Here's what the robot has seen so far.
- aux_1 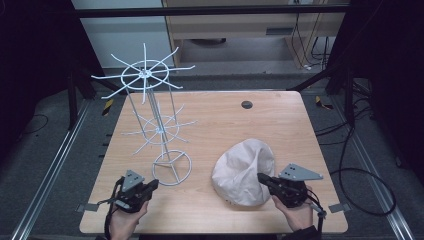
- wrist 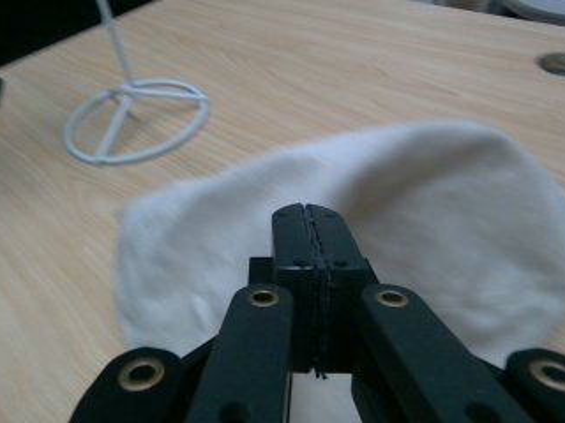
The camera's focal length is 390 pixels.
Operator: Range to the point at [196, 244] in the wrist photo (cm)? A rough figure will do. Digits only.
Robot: 18
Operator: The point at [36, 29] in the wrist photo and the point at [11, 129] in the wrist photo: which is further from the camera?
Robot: point at [36, 29] in the wrist photo
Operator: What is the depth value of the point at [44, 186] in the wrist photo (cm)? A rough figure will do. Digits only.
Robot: 31
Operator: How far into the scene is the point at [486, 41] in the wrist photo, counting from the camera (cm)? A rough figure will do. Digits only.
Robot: 42
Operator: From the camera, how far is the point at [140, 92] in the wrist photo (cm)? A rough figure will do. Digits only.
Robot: 36
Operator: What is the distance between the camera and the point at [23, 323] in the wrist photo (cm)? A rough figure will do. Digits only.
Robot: 23
